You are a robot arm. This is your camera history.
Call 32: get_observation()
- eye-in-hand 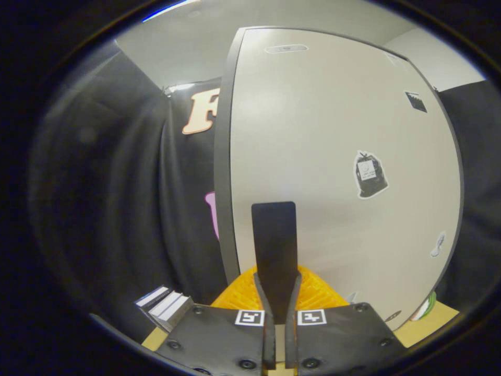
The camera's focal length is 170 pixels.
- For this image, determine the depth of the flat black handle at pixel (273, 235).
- The camera depth at the flat black handle at pixel (273, 235) is 116 millimetres.
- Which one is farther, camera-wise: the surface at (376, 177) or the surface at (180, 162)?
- For the surface at (376, 177) versus the surface at (180, 162), the deeper object is the surface at (180, 162).
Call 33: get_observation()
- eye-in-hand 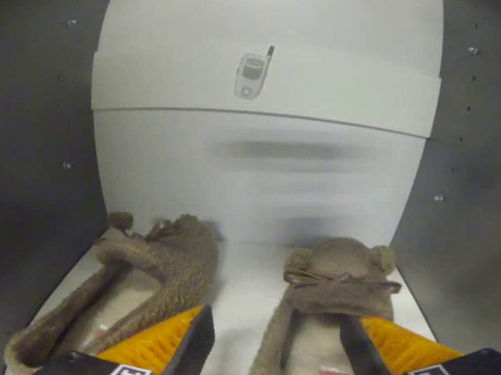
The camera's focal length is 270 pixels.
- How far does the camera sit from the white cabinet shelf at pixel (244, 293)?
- The white cabinet shelf at pixel (244, 293) lies at roughly 216 millimetres from the camera.
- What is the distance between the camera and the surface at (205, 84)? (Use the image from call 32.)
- The surface at (205, 84) lies at roughly 845 millimetres from the camera.
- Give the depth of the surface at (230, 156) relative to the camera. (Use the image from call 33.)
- The distance between the lens and the surface at (230, 156) is 258 millimetres.
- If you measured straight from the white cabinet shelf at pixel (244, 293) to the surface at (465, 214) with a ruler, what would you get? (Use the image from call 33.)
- The actual distance between the white cabinet shelf at pixel (244, 293) and the surface at (465, 214) is close to 195 millimetres.
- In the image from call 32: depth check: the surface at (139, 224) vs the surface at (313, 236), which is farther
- Depth comparison of the surface at (139, 224) and the surface at (313, 236): the farther is the surface at (139, 224).
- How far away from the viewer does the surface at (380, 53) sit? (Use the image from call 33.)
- The image puts the surface at (380, 53) at a depth of 197 millimetres.
